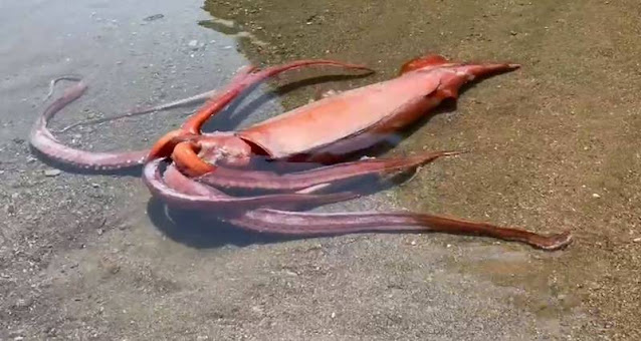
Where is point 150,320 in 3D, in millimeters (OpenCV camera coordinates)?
(-609, 537, 2801)

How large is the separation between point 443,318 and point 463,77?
4.93 ft

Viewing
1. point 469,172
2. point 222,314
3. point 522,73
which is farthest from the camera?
point 522,73

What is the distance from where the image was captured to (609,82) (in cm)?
371

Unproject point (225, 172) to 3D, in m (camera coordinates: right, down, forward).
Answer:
(-0.39, 0.01, 3.23)

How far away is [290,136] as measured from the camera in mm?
3395

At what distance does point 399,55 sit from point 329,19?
0.68 metres

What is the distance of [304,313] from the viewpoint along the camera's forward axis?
2.75 meters

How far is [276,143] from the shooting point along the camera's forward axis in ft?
11.0

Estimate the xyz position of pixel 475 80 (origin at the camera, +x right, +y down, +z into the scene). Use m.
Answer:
(0.76, -0.44, 3.84)

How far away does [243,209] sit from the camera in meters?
3.06

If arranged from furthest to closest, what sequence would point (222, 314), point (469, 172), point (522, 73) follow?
1. point (522, 73)
2. point (469, 172)
3. point (222, 314)

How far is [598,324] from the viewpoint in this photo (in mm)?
2529

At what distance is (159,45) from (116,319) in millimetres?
2142

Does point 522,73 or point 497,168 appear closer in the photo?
point 497,168

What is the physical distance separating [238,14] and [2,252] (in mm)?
2257

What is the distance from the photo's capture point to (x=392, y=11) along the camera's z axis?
15.3 feet

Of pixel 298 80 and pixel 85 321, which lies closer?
pixel 85 321

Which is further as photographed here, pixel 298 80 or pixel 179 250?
pixel 298 80

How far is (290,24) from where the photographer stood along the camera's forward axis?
463cm

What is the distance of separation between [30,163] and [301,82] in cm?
138

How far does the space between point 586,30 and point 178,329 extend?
8.89 feet

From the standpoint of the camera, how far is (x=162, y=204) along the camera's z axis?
3270mm
